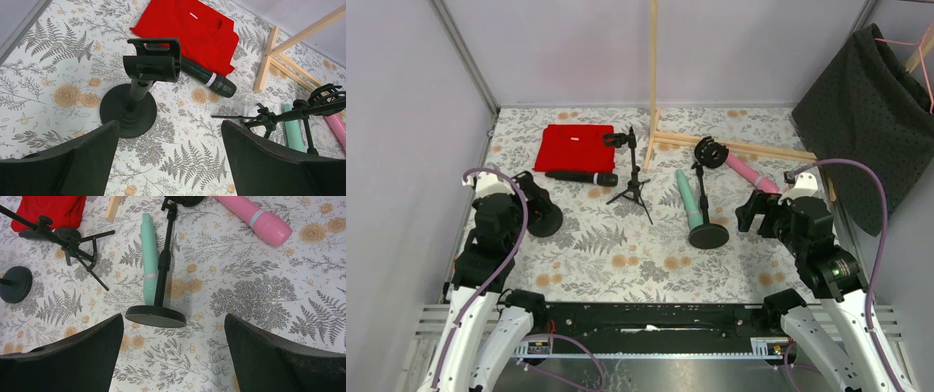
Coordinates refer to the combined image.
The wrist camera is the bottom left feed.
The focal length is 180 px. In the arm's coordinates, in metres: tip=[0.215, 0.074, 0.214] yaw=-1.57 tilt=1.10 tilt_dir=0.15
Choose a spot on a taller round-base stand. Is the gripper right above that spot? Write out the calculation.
Taller round-base stand: pixel (157, 314)
Going straight down, the gripper lands at: (205, 326)
Error right in the image: about -0.060 m
Error up in the image: about 0.015 m
Image right, in the arm's axes = (cos(yaw), sin(yaw)) = (cos(-1.57), sin(-1.57)) = (0.001, -1.000)
Image up, in the arm's axes = (-sin(yaw), cos(yaw)) = (1.000, 0.001)
Move = error right * image right + error up * image up = -0.060 * (0.001, -1.000) + 0.015 * (1.000, 0.001) = (0.015, 0.060) m
New position = tip + move = (0.215, 0.074) + (0.015, 0.060) = (0.230, 0.134) m
Distance to move = sqrt(0.015^2 + 0.060^2) = 0.062 m
Lined up (within 0.02 m)? 0.062 >= 0.02, so no
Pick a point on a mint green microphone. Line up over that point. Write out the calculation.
Mint green microphone: pixel (149, 261)
Going straight down, the gripper lands at: (205, 326)
Error right in the image: about -0.110 m
Error up in the image: about 0.136 m
Image right, in the arm's axes = (cos(yaw), sin(yaw)) = (cos(-1.57), sin(-1.57)) = (0.001, -1.000)
Image up, in the arm's axes = (-sin(yaw), cos(yaw)) = (1.000, 0.001)
Move = error right * image right + error up * image up = -0.110 * (0.001, -1.000) + 0.136 * (1.000, 0.001) = (0.136, 0.110) m
New position = tip + move = (0.215, 0.074) + (0.136, 0.110) = (0.351, 0.184) m
Distance to move = sqrt(0.136^2 + 0.110^2) = 0.175 m
Already lined up (within 0.02 m)? 0.175 >= 0.02, so no
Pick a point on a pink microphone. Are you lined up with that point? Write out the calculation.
Pink microphone: pixel (257, 218)
Going straight down, the gripper lands at: (205, 326)
Error right in the image: about 0.108 m
Error up in the image: about 0.193 m
Image right, in the arm's axes = (cos(yaw), sin(yaw)) = (cos(-1.57), sin(-1.57)) = (0.001, -1.000)
Image up, in the arm's axes = (-sin(yaw), cos(yaw)) = (1.000, 0.001)
Move = error right * image right + error up * image up = 0.108 * (0.001, -1.000) + 0.193 * (1.000, 0.001) = (0.193, -0.108) m
New position = tip + move = (0.215, 0.074) + (0.193, -0.108) = (0.408, -0.034) m
Distance to move = sqrt(0.193^2 + (-0.108)^2) = 0.221 m
Lined up (within 0.02 m)? 0.221 >= 0.02, so no
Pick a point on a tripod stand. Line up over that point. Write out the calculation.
Tripod stand: pixel (75, 245)
Going straight down, the gripper lands at: (205, 326)
Error right in the image: about -0.262 m
Error up in the image: about 0.175 m
Image right, in the arm's axes = (cos(yaw), sin(yaw)) = (cos(-1.57), sin(-1.57)) = (0.001, -1.000)
Image up, in the arm's axes = (-sin(yaw), cos(yaw)) = (1.000, 0.001)
Move = error right * image right + error up * image up = -0.262 * (0.001, -1.000) + 0.175 * (1.000, 0.001) = (0.175, 0.262) m
New position = tip + move = (0.215, 0.074) + (0.175, 0.262) = (0.390, 0.336) m
Distance to move = sqrt(0.175^2 + 0.262^2) = 0.315 m
Already lined up (within 0.02 m)? 0.315 >= 0.02, so no
